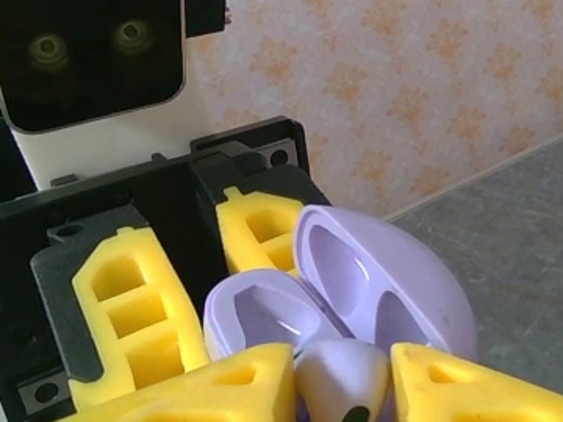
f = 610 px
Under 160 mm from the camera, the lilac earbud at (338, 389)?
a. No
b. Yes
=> b.
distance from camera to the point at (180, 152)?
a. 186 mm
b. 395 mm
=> a.
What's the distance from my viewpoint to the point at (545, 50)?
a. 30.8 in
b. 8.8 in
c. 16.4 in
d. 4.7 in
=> a.
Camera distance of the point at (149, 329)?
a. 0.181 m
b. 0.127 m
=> b.
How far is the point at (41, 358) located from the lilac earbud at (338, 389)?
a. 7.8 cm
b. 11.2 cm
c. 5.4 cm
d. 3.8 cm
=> b.
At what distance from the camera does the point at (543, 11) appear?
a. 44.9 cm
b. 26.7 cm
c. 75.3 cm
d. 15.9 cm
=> c.
